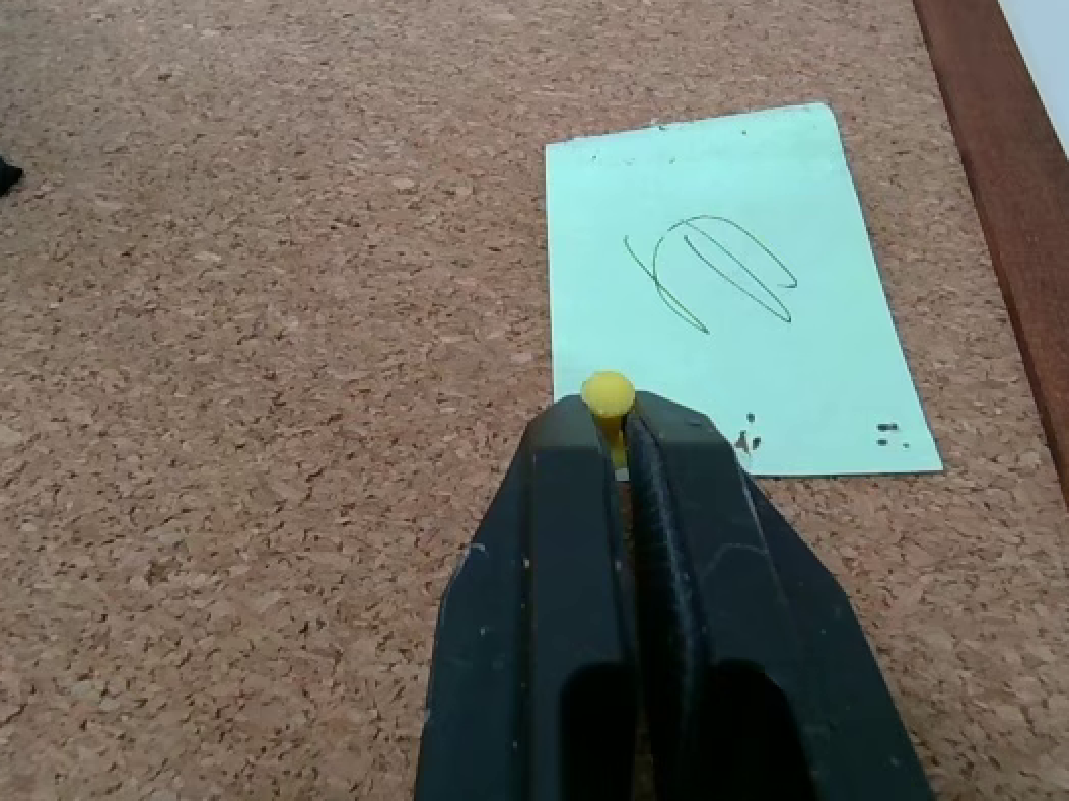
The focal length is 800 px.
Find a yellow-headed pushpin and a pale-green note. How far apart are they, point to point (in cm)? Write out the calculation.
Yellow-headed pushpin: pixel (609, 396), depth ≈ 9.6 cm
Pale-green note: pixel (731, 288), depth ≈ 12.2 cm
Difference across the image ≈ 2.6 cm
Depth difference = 12.2 - 9.6 = 2.6 cm
Distance = sqrt(difference across the image^2 + depth difference^2) = sqrt(2.6^2 + 2.6^2) = 3.7 cm
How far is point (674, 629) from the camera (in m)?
0.066
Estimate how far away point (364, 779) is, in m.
0.080
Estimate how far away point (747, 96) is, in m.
0.159
